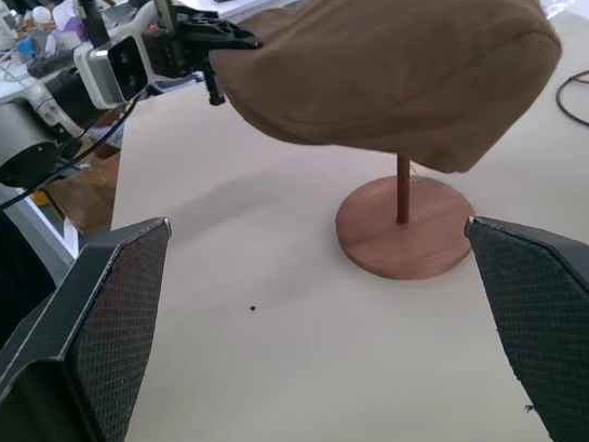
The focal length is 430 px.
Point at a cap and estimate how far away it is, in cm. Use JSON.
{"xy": [402, 54], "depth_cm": 28.8}
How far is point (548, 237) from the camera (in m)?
0.079
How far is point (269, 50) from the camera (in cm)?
32.8
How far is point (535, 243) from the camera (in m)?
0.079
